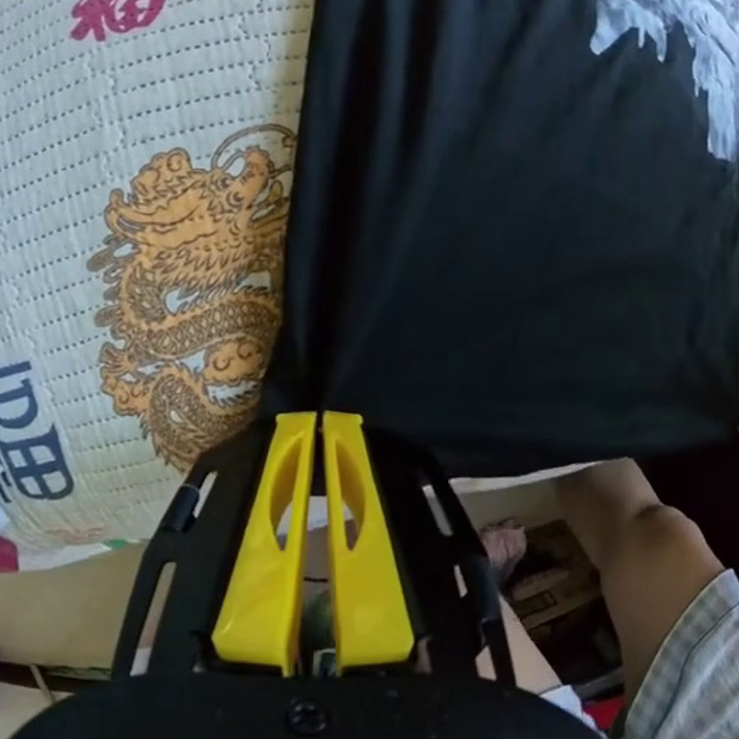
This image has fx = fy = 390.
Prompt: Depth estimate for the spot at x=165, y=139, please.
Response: 6.4 inches

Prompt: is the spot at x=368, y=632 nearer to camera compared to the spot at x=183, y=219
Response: yes

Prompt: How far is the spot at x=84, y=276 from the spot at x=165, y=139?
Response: 3.2 inches

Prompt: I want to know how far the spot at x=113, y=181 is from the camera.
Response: 6.3 inches

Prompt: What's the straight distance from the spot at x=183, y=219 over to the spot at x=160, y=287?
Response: 1.4 inches

